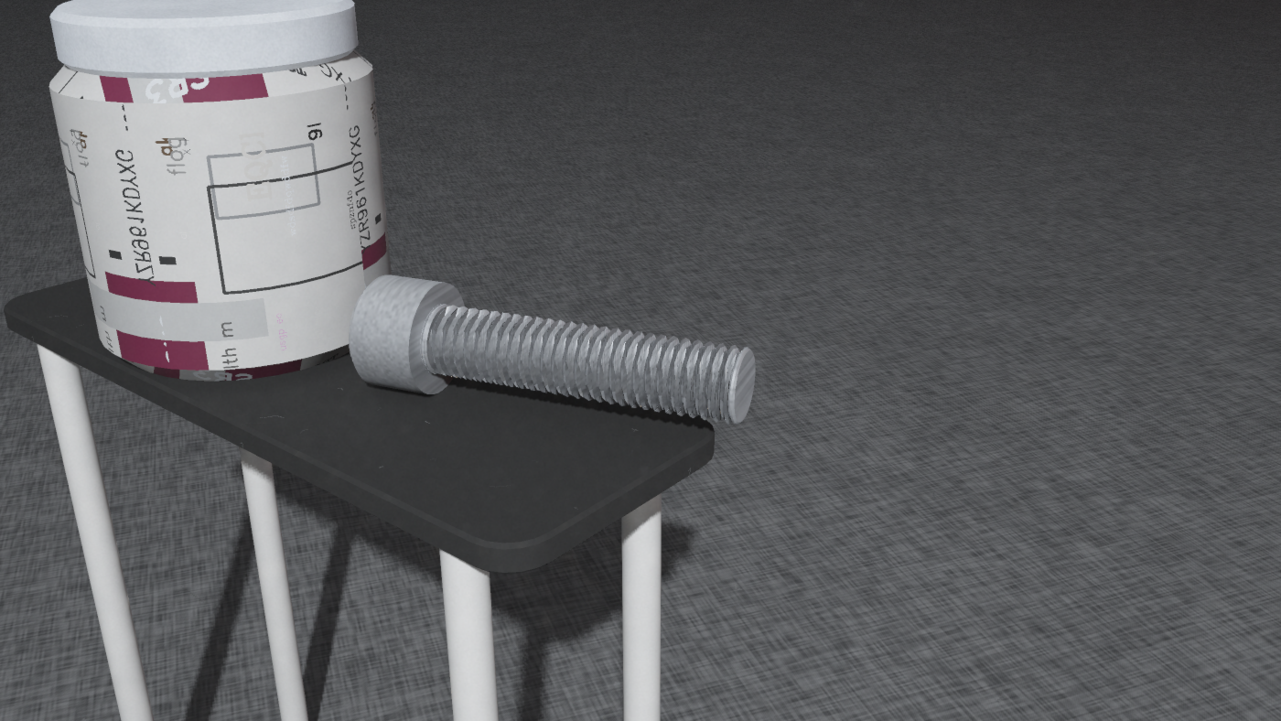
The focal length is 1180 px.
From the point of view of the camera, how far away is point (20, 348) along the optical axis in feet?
3.10

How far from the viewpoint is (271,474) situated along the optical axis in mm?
466

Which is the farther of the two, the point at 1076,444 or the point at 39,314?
the point at 1076,444

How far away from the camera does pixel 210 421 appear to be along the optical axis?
0.32 m

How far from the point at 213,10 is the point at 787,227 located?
3.185 ft

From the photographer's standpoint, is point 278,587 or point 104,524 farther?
point 278,587

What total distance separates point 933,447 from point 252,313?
21.87 inches

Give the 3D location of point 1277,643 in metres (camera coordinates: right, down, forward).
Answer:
(0.320, 0.142, 0.590)

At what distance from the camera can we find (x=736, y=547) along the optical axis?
67.3 centimetres

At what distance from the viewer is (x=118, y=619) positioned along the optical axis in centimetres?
42.8

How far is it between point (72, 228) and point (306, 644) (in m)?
0.83

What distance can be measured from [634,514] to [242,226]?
0.13m

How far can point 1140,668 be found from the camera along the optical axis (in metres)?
0.57

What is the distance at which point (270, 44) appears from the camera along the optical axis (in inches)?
11.97

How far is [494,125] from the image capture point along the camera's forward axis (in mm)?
1701

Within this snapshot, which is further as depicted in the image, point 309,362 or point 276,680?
point 276,680

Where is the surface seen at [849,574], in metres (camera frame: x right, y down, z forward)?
(0.115, 0.118, 0.648)
